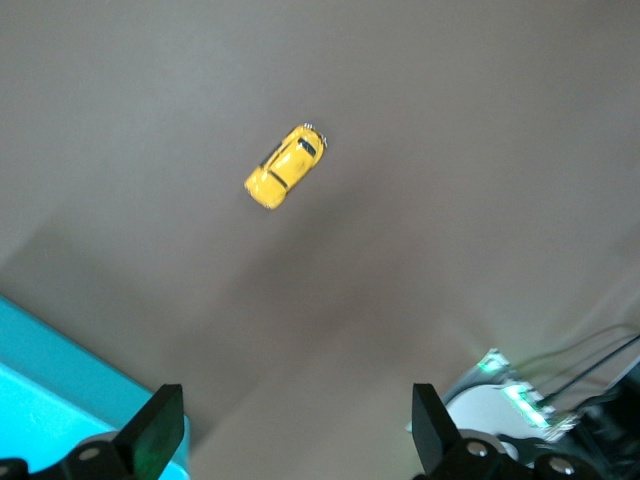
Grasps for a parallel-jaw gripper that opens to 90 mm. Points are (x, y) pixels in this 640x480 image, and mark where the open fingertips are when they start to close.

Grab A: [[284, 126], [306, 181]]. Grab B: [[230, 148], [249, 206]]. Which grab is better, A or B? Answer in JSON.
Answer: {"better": "A", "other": "slips"}

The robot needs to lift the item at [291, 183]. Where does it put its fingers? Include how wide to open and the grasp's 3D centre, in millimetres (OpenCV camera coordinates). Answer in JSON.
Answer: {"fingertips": [[265, 145], [306, 183]], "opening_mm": 65, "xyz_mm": [-44, -95, 464]}

